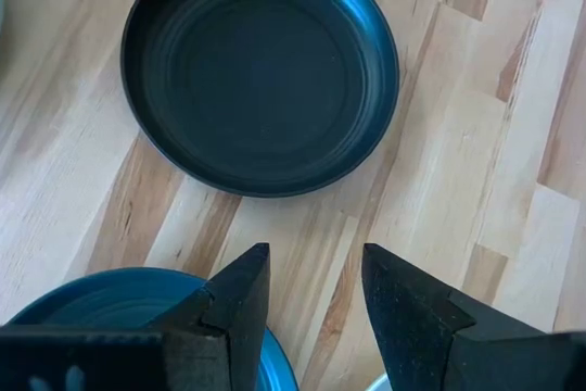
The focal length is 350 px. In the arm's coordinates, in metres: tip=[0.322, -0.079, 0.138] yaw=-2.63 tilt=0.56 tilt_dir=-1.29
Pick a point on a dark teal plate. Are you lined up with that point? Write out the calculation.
Dark teal plate: at (116, 299)
Going straight down, the gripper lands at: (274, 265)
Offset right in the image ≈ -0.101 m
Offset up in the image ≈ -0.021 m
Image right, in the arm's axes = (cos(yaw), sin(yaw)) = (cos(-2.63), sin(-2.63)) = (-0.872, -0.490)
Image up, in the arm's axes = (-sin(yaw), cos(yaw)) = (0.490, -0.872)
Move = offset right × image right + offset up × image up = -0.101 × (-0.872, -0.490) + (-0.021) × (0.490, -0.872) = (0.078, 0.068) m
Goal = tip + move = (0.322, -0.079) + (0.078, 0.068) = (0.400, -0.011) m
Distance to move = √(0.078² + 0.068²) = 0.103 m
Lined up (within 0.02 m)? 0.103 ≥ 0.02, so no
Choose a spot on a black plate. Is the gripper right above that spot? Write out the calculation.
Black plate: at (260, 77)
Going straight down, the gripper lands at: (274, 265)
Offset right in the image ≈ -0.012 m
Offset up in the image ≈ 0.141 m
Image right, in the arm's axes = (cos(yaw), sin(yaw)) = (cos(-2.63), sin(-2.63)) = (-0.872, -0.490)
Image up, in the arm's axes = (-sin(yaw), cos(yaw)) = (0.490, -0.872)
Move = offset right × image right + offset up × image up = -0.012 × (-0.872, -0.490) + 0.141 × (0.490, -0.872) = (0.080, -0.117) m
Goal = tip + move = (0.322, -0.079) + (0.080, -0.117) = (0.402, -0.196) m
Distance to move = √(0.080² + (-0.117)²) = 0.142 m
Lined up (within 0.02 m)? 0.142 ≥ 0.02, so no
